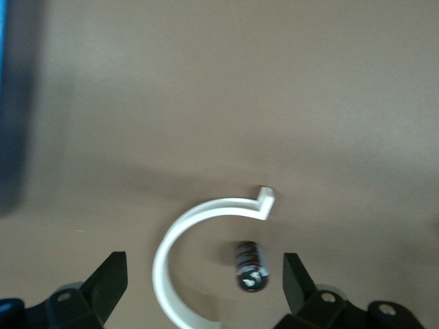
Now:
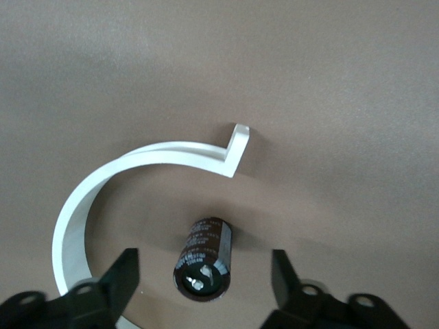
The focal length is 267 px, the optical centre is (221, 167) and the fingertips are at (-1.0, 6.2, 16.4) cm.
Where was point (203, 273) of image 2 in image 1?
[252, 276]
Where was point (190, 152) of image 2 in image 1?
[236, 206]
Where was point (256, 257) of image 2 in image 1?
[278, 262]
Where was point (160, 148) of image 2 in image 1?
[216, 205]
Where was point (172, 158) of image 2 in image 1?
[226, 212]
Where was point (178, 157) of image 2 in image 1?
[229, 211]
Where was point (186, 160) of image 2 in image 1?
[235, 212]
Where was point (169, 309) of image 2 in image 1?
[222, 302]
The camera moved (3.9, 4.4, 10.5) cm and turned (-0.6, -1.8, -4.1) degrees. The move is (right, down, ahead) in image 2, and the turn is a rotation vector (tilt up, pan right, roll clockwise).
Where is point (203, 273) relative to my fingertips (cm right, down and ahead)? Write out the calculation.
In image 1: (252, 276)
Lens distortion: small
With the camera's turn undone = (252, 276) rotated by (0.6, 1.8, 4.1) degrees = (253, 275)
Shift in x = 253 - 203 = 50 px
Pixels from centre = 253 - 221 = 32 px
Depth = (focal length · move right - pixels from centre · move ahead) / shift = (267 · 3.9 - 32 · 10.5) / 50 = (1041.3 - 336) / 50 = 705.3 / 50 = 14.1 cm
Right of the camera = (x - centre x) · depth / focal length = (203 - 221) · 14.1 / 267 = -1.0 cm
Down from the camera = (y - centre y) · depth / focal length = (273 - 167) · 14.1 / 267 = 5.6 cm
Offset = (right, down, depth) - fingertips = (-1.0, 5.6, 14.1) - (-1.0, 6.2, 16.4) = (0.0, -0.6, -2.3) cm
Between the fingers? yes
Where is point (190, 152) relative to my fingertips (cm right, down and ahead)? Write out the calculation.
In image 1: (236, 206)
Lens distortion: small
With the camera's turn undone = (236, 206) rotated by (0.6, 1.8, 4.1) degrees = (242, 205)
Shift in y = 205 - 152 = 53 px
Pixels from centre = 205 - 167 = 38 px
Depth = (focal length · move down - pixels from centre · move ahead) / shift = (267 · 4.4 - 38 · 10.5) / 53 = (1174.8 - 399) / 53 = 775.8 / 53 = 14.6 cm
Right of the camera = (x - centre x) · depth / focal length = (190 - 221) · 14.6 / 267 = -1.7 cm
Down from the camera = (y - centre y) · depth / focal length = (152 - 167) · 14.6 / 267 = -0.8 cm
Offset = (right, down, depth) - fingertips = (-1.7, -0.8, 14.6) - (-1.0, 6.2, 16.4) = (-0.7, -7.0, -1.8) cm
Between the fingers? no
